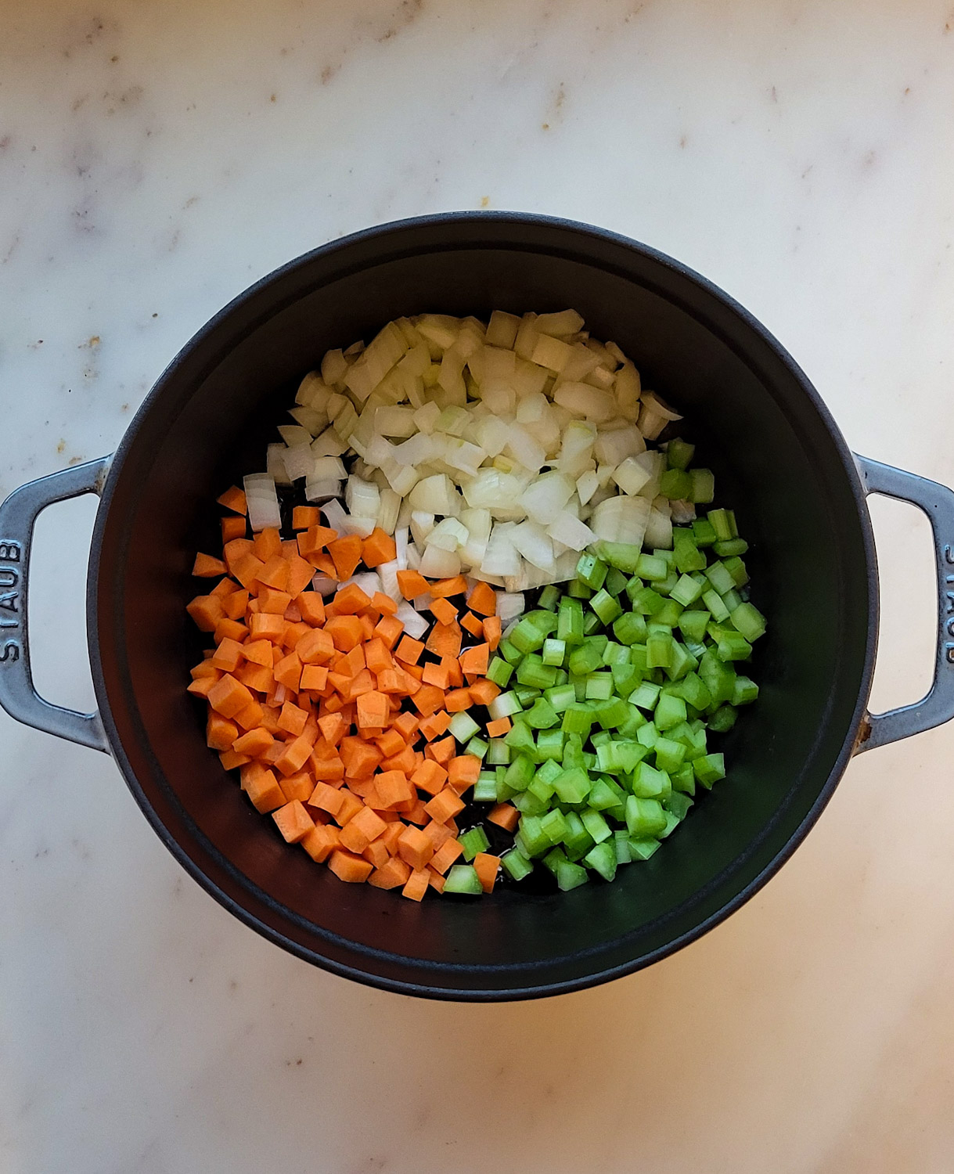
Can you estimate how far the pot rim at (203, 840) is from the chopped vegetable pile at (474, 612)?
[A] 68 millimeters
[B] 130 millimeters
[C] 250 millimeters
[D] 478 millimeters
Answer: B
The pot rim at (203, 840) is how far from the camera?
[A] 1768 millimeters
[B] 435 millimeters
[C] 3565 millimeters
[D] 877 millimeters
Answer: B
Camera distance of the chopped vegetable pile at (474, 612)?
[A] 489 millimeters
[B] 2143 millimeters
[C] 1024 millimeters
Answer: A
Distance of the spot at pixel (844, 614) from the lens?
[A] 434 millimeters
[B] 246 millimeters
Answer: A
